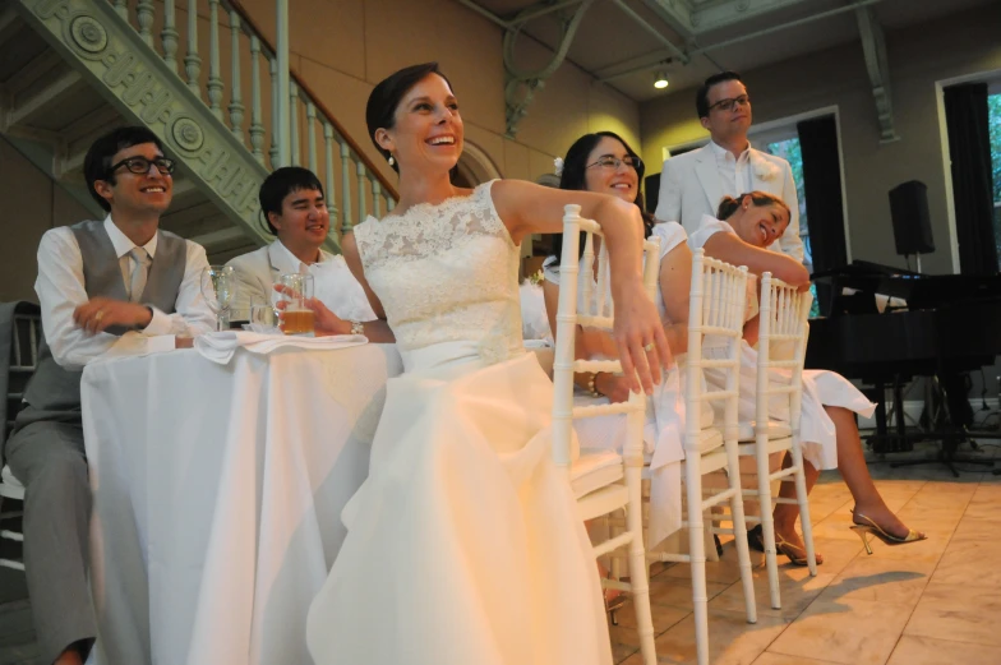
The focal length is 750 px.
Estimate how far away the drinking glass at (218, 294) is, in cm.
172.1
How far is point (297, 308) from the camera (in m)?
1.588
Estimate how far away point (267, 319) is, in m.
1.706
